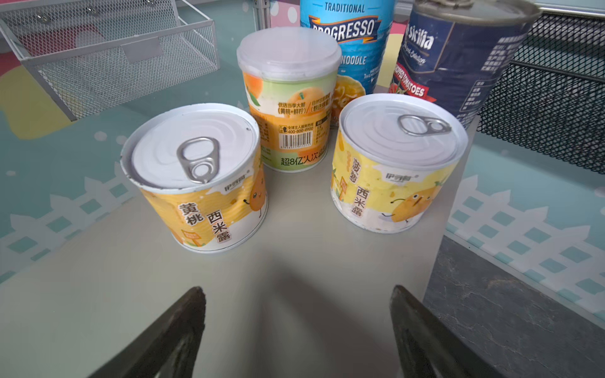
Estimate the camera's range to point 423,63. Answer in a sentence.
It's 148 mm away.
How far off is point 118,24 from whoever took this picture? Tell me briefly.
Close to 382 mm.
Tell me the distance between the camera and point 77,73. Tell me briefly.
Estimated at 277 mm.
What is the depth value of point 435,111? Tell me briefly.
143 mm.
